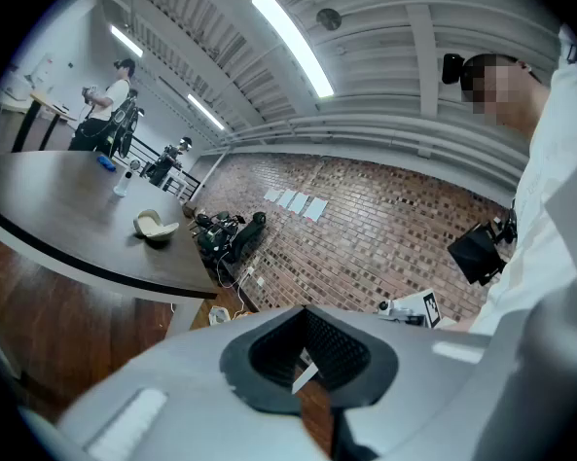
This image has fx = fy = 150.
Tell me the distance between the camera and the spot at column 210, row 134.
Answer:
It's about 4.43 metres away.
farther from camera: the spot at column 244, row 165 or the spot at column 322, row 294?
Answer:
That's the spot at column 244, row 165.
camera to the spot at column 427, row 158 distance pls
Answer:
Approximately 1.17 metres.
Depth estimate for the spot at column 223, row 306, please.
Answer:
Looks like 1.53 metres.
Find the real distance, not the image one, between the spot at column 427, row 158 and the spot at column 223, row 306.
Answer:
About 2.92 metres.
